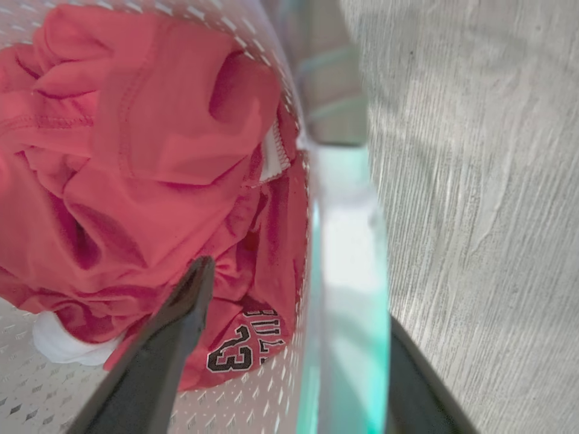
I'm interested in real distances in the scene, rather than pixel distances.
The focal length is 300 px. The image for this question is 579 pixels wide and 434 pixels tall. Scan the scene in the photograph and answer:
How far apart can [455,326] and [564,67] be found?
17.4cm

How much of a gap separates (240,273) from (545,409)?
25.4cm

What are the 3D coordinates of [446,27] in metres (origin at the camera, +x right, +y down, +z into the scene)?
(0.090, -0.109, 0.173)

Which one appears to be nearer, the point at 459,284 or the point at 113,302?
the point at 113,302

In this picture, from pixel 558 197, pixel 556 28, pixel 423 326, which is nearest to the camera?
pixel 556 28

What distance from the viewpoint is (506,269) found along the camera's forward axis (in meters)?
0.204

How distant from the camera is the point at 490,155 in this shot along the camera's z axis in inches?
7.40

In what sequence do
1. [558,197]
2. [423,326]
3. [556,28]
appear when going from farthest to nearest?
[423,326] → [558,197] → [556,28]

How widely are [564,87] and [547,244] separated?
0.095 m

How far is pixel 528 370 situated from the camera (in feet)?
0.726

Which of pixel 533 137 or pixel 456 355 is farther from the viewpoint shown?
pixel 456 355

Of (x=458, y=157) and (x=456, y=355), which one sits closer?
(x=458, y=157)

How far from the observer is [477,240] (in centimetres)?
20.2

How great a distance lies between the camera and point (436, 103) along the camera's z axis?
0.185 m

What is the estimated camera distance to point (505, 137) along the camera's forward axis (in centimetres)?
18.4

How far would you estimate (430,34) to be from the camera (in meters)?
0.175

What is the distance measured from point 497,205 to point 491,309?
0.244ft

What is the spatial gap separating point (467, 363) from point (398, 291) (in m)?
0.077

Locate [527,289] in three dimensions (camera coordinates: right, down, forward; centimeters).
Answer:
(15.9, 4.9, 20.6)

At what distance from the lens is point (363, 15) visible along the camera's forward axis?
0.580 ft

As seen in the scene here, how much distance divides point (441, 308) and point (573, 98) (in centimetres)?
15.1

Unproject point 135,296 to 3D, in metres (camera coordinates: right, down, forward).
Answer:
(-0.092, 0.048, 0.172)

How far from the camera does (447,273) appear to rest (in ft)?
0.691
